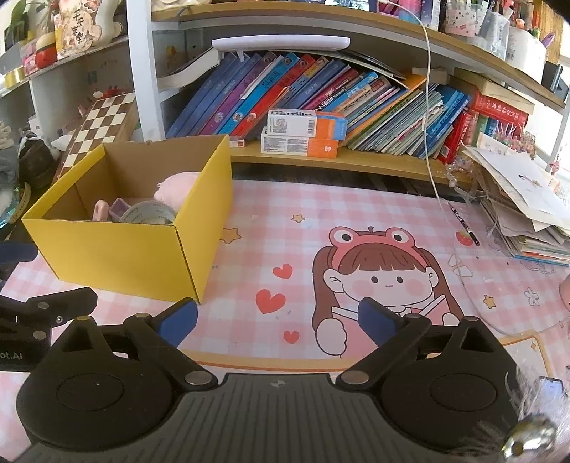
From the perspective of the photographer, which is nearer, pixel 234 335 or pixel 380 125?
pixel 234 335

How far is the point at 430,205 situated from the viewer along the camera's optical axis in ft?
1.508

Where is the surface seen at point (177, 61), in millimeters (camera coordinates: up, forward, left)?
(427, 509, 238)

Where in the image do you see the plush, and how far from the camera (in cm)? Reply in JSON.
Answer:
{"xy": [176, 189], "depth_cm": 35.1}

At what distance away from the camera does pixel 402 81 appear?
447 mm

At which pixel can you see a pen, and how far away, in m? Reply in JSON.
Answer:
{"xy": [465, 224], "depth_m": 0.412}

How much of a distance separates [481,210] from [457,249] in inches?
7.87

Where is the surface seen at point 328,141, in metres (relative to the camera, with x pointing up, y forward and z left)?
(0.178, 0.465, -0.097)

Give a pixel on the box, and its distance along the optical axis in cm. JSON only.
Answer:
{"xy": [118, 253], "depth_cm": 23.8}

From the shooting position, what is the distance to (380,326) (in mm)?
100

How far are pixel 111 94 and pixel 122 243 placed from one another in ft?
1.495

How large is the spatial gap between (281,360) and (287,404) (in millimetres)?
216

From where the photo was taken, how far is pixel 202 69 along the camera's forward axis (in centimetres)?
39.6

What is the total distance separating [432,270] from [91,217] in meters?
0.545

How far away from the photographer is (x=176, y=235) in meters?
0.217

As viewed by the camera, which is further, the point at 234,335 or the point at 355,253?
the point at 355,253

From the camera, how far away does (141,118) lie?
0.415 m

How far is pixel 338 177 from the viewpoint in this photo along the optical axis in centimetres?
56.2

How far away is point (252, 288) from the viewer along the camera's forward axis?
31.2 centimetres
